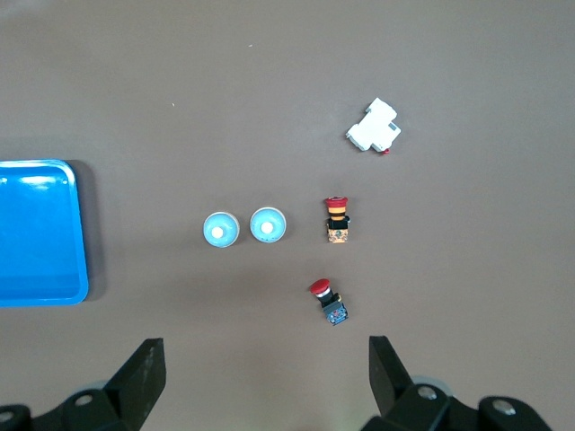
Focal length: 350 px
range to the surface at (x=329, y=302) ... 620 mm
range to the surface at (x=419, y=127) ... 596 mm
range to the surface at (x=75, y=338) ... 669 mm
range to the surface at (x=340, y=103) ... 596 mm
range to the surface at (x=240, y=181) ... 619 mm
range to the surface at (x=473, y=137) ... 595 mm
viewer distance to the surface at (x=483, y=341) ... 641 mm
